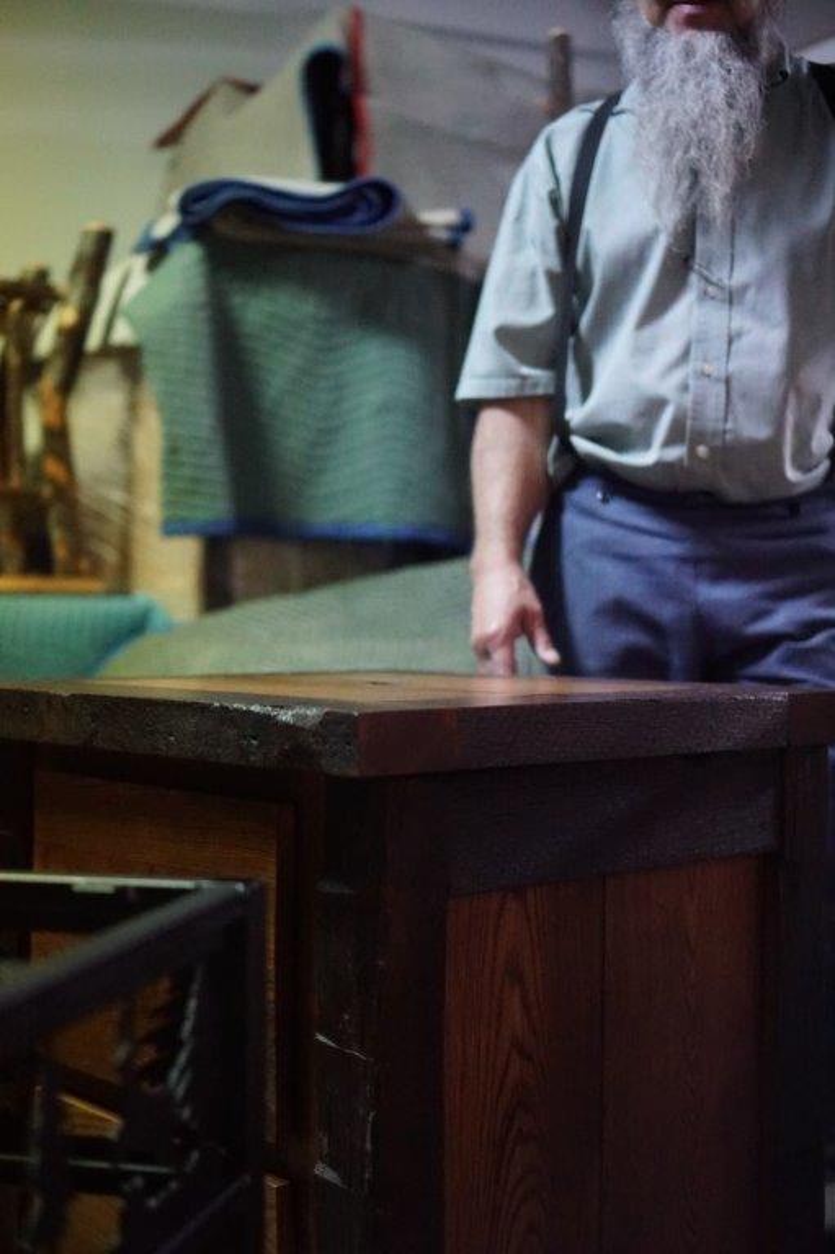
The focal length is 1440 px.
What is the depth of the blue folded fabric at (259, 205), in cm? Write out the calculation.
Endpoints: (143, 230), (403, 207)
True span ≈ 36.4 cm
Span in the image = sqrt((403 - 143)^2 + (230 - 207)^2) = 261 px
Distance = focal length * true span / span in the image = 1440 * 36.4 / 261 = 200.8 cm
